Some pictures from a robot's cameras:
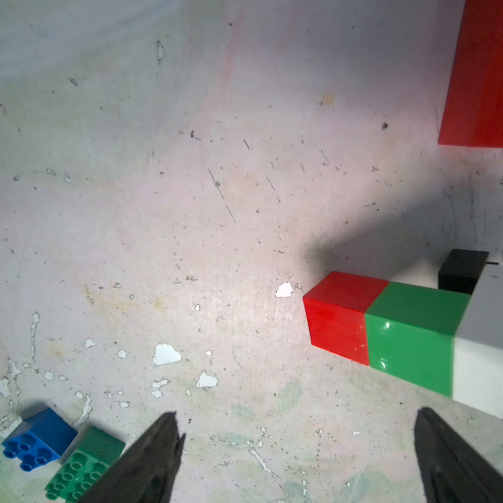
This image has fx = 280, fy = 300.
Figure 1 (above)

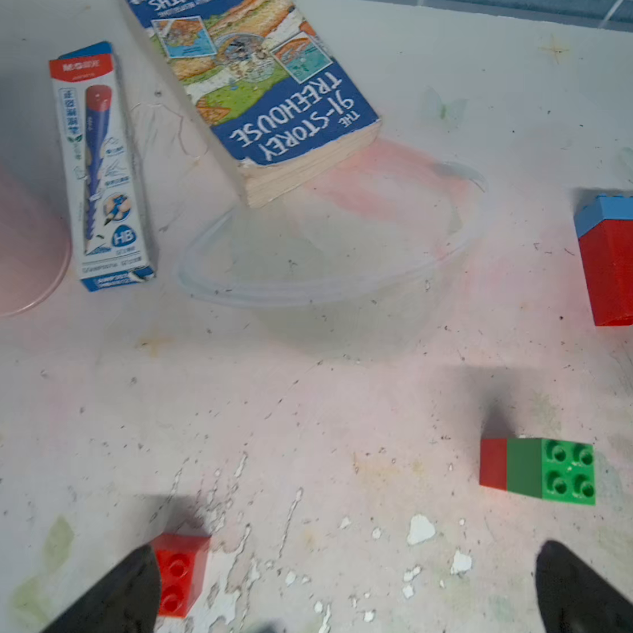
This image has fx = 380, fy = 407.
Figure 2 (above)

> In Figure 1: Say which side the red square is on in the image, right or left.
Right.
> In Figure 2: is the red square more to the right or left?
Left.
